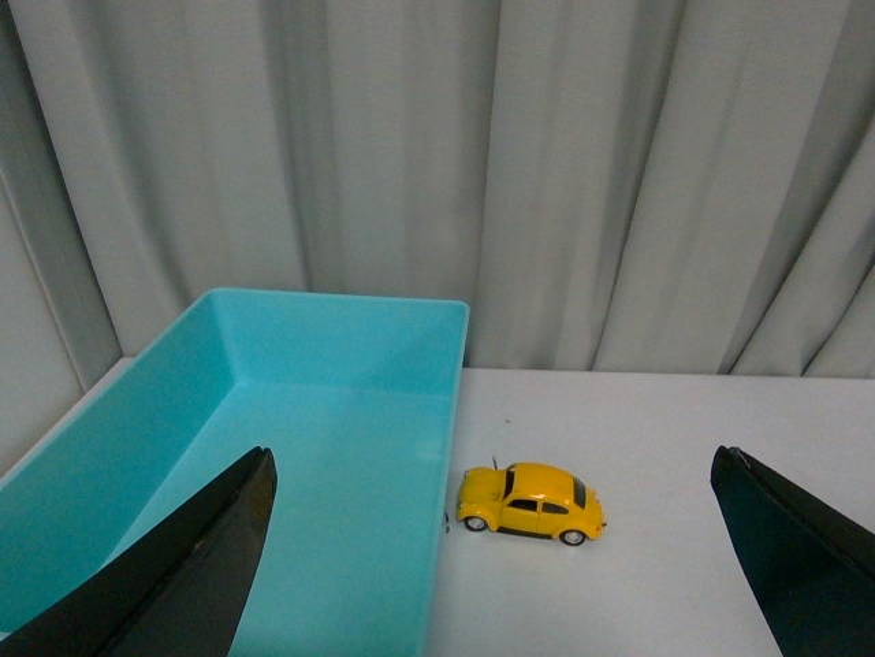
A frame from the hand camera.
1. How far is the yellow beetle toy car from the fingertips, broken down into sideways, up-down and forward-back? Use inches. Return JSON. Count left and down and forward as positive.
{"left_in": -2.4, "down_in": 8.5, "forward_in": 7.5}
